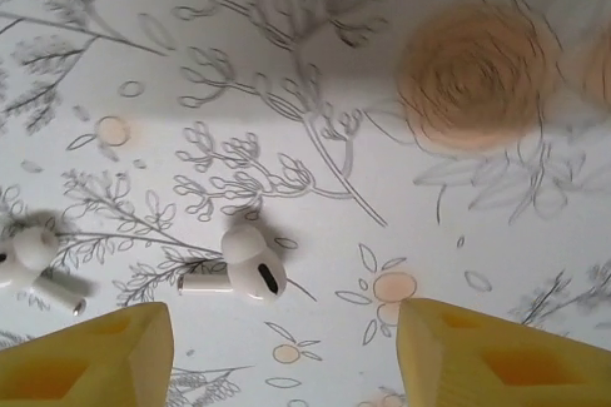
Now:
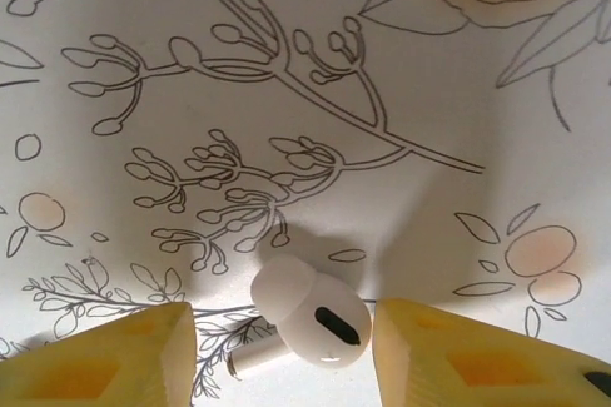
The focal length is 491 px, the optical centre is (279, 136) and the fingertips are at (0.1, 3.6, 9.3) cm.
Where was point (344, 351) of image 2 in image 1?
[267, 295]
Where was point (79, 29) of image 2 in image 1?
[209, 41]
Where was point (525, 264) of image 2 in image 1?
[382, 292]
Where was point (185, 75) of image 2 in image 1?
[253, 96]
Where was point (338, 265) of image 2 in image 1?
[278, 246]
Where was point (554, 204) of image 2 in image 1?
[413, 262]
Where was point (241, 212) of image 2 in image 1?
[238, 188]
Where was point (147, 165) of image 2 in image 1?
[198, 135]
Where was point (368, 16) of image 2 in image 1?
[368, 115]
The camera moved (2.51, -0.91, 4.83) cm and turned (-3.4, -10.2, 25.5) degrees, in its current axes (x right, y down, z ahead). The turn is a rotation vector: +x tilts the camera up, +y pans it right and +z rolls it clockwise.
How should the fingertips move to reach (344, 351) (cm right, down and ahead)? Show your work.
In image 1: (267, 295)
Lens distortion: small
With the camera's turn undone = (267, 295) rotated by (3.4, 10.2, -25.5) degrees = (416, 238)
Shift in y = 238 - 351 = -113 px
Pixels from centre = 238 - 136 = 102 px
Depth = (focal length * move down - pixels from centre * move ahead) / shift = (491 * (-0.91) - 102 * 4.83) / (-113) = (-446.81 - 492.66) / (-113) = -939.47 / (-113) = 8.3 cm
Right of the camera = (x - centre x) * depth / focal length = (344 - 279) * 8.3 / 491 = 1.1 cm
Down from the camera = (y - centre y) * depth / focal length = (351 - 136) * 8.3 / 491 = 3.6 cm
Offset = (right, down, depth) - fingertips = (1.1, 3.6, 8.3) - (0.1, 3.6, 9.3) = (1.0, 0.0, -1.0) cm
Between the fingers? yes
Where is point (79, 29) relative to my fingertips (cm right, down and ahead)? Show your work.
In image 1: (209, 41)
Lens distortion: small
With the camera's turn undone = (209, 41) rotated by (3.4, 10.2, -25.5) degrees = (254, 33)
Shift in x = 254 - 79 = 175 px
Pixels from centre = 254 - 279 = -25 px
Depth = (focal length * move right - pixels from centre * move ahead) / shift = (491 * 2.51 - (-25) * 4.83) / 175 = (1232.41 - (-120.75)) / 175 = 1353.16 / 175 = 7.7 cm
Right of the camera = (x - centre x) * depth / focal length = (79 - 279) * 7.7 / 491 = -3.1 cm
Down from the camera = (y - centre y) * depth / focal length = (29 - 136) * 7.7 / 491 = -1.7 cm
Offset = (right, down, depth) - fingertips = (-3.1, -1.7, 7.7) - (0.1, 3.6, 9.3) = (-3.2, -5.3, -1.6) cm
Between the fingers? no
